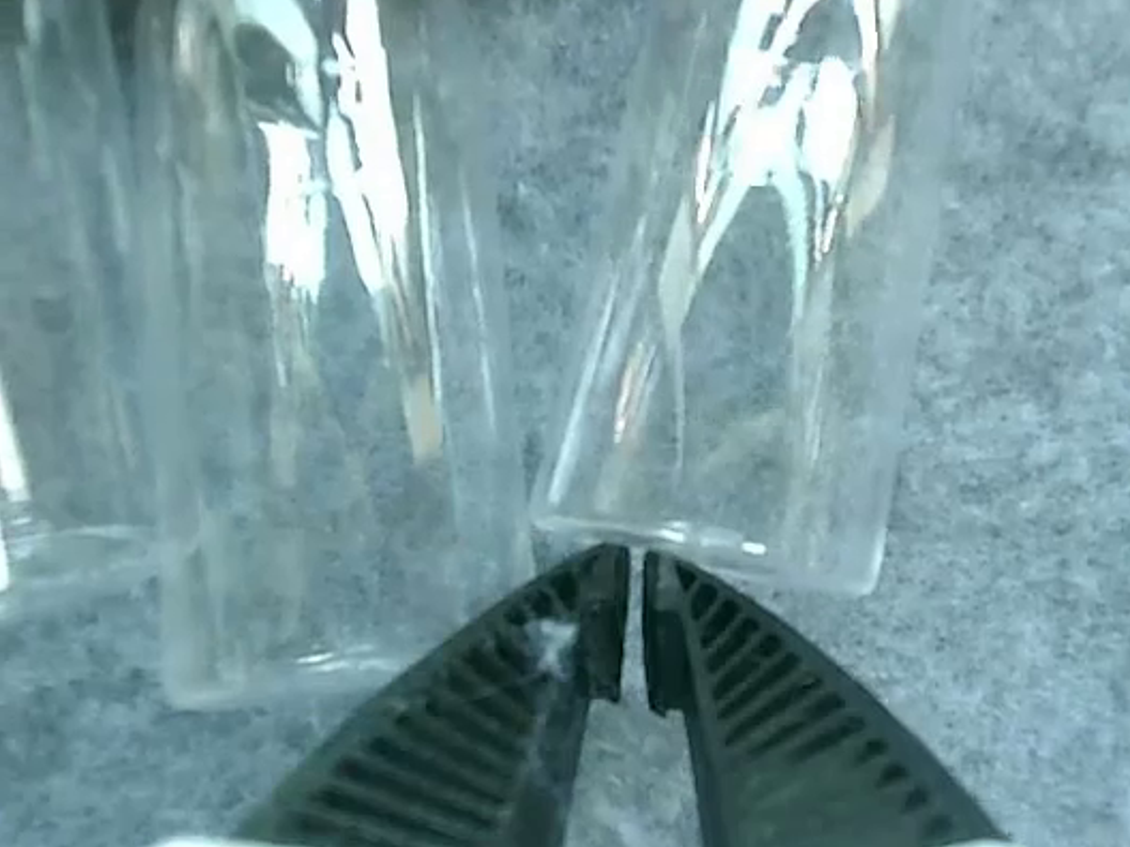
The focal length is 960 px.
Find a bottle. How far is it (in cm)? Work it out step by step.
Pixel: (343, 507)
Opposite edges: (148, 297), (501, 278)
Size in pixels = √((501 - 148)² + (297 - 278)²) = 354 px
True size ≈ 5.0 cm
Depth = focal length · true size / size in pixels = 960 · 5.0 / 354 = 13.6 cm
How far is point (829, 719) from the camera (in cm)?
9.5
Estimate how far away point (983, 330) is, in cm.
14.2
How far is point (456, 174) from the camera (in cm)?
14.3
